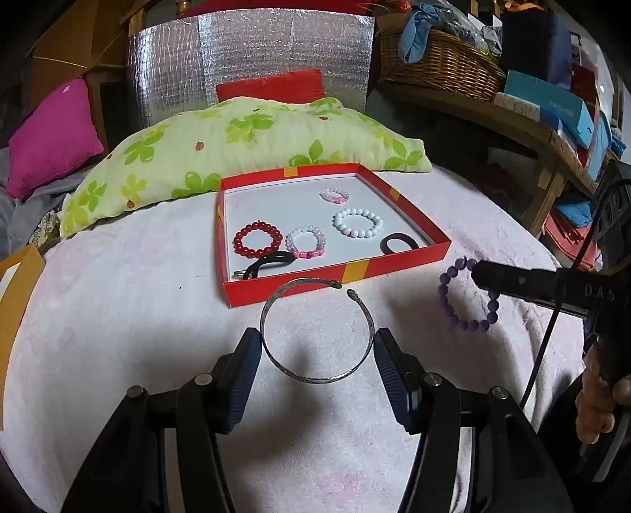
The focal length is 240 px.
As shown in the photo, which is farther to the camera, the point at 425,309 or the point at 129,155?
the point at 129,155

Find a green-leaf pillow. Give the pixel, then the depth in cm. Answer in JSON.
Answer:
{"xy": [236, 145], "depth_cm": 39.2}

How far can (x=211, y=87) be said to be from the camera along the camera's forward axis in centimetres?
69.3

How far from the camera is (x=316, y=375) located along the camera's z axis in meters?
0.18

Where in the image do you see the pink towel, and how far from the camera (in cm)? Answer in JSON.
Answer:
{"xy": [118, 315], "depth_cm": 20.1}

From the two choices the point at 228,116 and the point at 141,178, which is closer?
the point at 141,178

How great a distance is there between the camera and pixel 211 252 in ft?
0.93

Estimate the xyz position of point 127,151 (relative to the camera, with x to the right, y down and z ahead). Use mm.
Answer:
(-392, -250, 347)

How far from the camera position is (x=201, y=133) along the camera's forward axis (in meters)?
0.38

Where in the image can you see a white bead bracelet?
(358,222)

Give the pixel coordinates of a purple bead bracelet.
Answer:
[467, 299]

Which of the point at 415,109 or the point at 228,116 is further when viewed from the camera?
the point at 415,109

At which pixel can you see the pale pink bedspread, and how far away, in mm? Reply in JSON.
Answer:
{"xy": [118, 336], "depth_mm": 184}

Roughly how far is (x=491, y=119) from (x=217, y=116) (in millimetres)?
675

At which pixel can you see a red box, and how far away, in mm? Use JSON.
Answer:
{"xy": [335, 276], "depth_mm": 236}

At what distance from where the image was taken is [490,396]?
0.06 meters

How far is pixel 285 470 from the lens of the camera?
126 mm

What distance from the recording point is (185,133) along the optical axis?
1.228 feet

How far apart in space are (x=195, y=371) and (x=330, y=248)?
0.20m

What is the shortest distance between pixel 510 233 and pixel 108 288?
0.69 metres

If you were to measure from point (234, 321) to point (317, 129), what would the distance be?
400mm

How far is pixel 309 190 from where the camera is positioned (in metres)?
0.39

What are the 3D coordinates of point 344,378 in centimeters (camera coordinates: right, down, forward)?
(2.3, 8.5, 17.7)
